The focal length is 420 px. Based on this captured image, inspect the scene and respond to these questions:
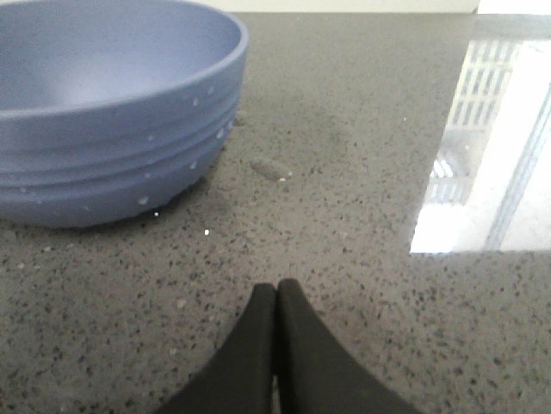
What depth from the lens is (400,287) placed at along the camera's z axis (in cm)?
16.8

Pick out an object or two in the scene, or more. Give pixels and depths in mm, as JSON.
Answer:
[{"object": "periwinkle bowl", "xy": [104, 113], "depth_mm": 120}]

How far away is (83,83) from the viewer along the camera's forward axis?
223 mm

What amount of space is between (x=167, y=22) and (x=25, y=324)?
0.501 feet

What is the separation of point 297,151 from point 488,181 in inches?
4.19

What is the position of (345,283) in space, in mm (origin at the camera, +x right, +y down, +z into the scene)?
(27, 34, 169)

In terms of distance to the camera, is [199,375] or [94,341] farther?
[94,341]

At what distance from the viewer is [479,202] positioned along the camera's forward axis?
215mm

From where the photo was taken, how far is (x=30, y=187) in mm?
133

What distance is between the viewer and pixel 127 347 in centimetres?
14.3

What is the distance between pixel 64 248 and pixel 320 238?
0.110 meters

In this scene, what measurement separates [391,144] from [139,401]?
0.197m

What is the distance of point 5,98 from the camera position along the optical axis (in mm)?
200

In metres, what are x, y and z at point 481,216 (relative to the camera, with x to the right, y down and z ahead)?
(0.098, 0.009, 0.206)

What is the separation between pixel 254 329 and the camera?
0.286 ft

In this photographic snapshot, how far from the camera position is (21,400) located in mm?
128

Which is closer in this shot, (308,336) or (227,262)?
(308,336)

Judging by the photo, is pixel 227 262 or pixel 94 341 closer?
pixel 94 341
